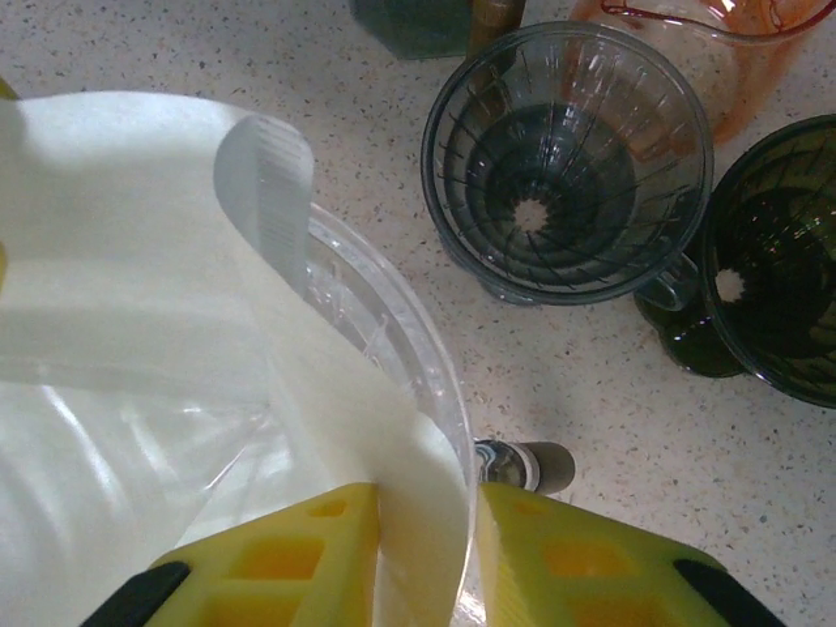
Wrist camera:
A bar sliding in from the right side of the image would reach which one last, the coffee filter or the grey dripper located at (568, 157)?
the coffee filter
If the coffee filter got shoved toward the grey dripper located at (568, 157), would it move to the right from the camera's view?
yes
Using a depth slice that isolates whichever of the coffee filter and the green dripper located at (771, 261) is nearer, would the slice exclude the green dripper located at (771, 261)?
yes
